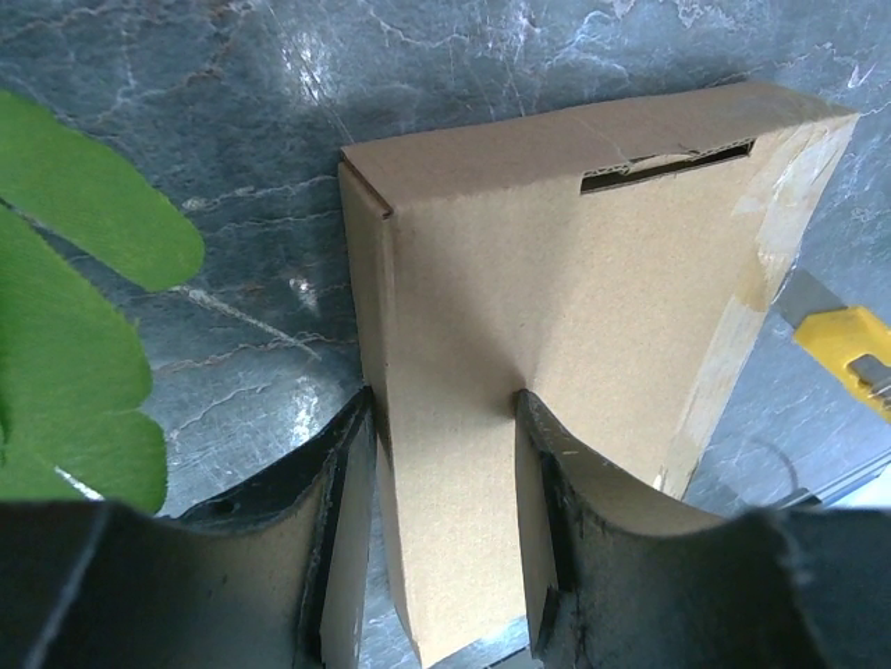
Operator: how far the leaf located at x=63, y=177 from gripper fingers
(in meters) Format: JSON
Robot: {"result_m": 0.098}
